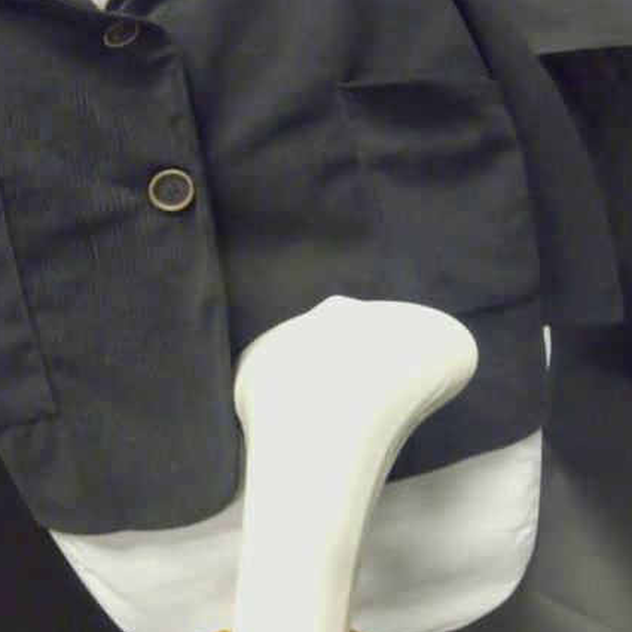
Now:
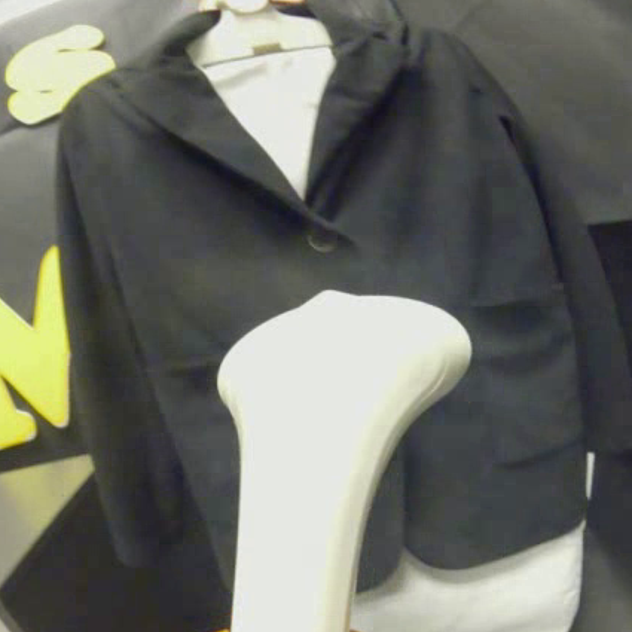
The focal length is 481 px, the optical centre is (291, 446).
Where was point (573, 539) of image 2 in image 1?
[526, 452]
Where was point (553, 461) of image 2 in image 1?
[494, 322]
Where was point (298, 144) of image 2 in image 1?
out of view
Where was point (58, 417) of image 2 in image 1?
out of view
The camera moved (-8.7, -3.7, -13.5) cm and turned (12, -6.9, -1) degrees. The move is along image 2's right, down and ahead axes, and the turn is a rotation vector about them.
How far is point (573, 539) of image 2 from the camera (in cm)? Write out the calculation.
In image 1: (526, 452)
Lens distortion: too large to triangulate
Depth ≈ 38.6 cm
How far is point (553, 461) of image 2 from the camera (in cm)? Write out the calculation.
In image 1: (494, 322)
Lens distortion: too large to triangulate
Depth ≈ 35.8 cm
